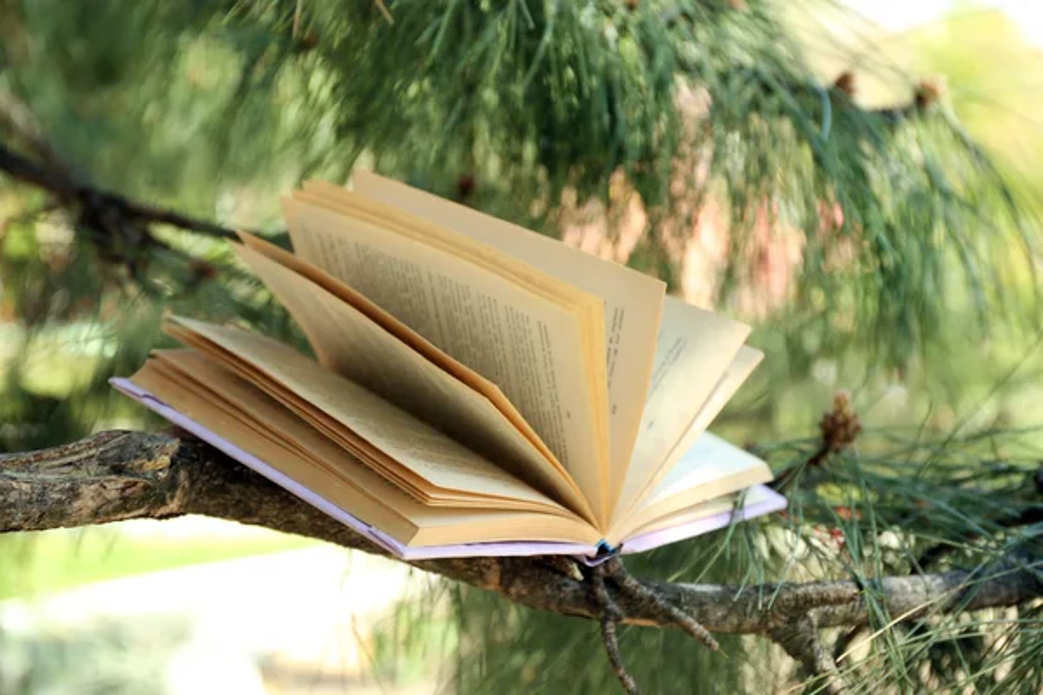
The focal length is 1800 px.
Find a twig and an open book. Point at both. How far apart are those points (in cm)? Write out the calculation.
Twig: at (657, 603), depth ~ 65.9 cm
Open book: at (468, 386), depth ~ 63.0 cm
Gap across the image ~ 10.6 cm
Depth gap = 65.9 - 63.0 = 2.9 cm
Straight-line distance = sqrt(gap across the image**2 + depth gap**2) = sqrt(10.6**2 + 2.9**2) = 11.0 cm
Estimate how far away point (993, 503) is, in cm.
77.7
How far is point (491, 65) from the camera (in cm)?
77.9
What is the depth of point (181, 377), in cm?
68.6
